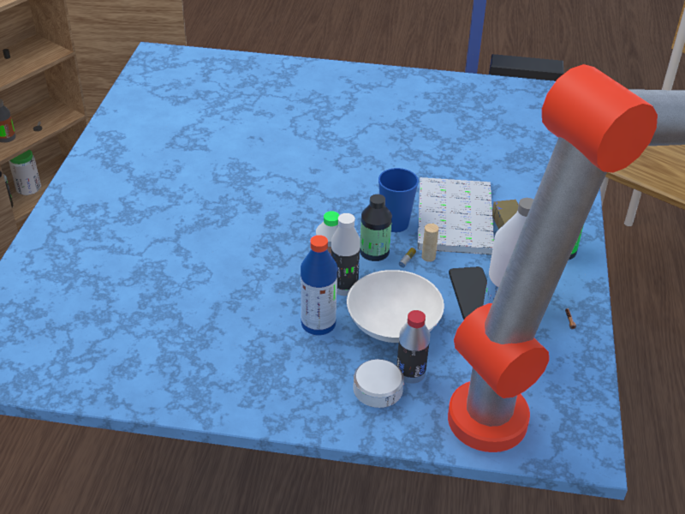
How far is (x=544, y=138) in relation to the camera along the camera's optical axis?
7.249 ft

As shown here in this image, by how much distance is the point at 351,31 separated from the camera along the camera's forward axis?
14.163 feet

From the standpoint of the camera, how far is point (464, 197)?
2004 mm

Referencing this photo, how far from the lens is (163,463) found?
2505mm

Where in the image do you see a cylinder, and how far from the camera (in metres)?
(430,242), 1.840 metres

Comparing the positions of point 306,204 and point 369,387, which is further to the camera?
point 306,204

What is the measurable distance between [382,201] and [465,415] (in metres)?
0.463

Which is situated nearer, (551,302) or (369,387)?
(369,387)

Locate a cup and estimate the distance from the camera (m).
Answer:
(398, 195), 1.863 m

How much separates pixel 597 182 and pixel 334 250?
600 millimetres

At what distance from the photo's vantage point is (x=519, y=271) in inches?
53.04

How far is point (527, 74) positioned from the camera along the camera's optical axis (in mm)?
3175

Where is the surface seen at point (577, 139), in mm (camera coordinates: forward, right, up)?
(1214, 302, 151)

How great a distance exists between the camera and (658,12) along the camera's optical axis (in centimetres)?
452.3

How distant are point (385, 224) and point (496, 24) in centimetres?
284.6

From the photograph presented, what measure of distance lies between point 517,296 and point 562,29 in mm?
3296

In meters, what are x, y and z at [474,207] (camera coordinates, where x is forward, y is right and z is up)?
(1.979, 0.277, 0.103)

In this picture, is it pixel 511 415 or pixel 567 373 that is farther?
pixel 567 373

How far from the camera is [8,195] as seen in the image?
9.188 ft
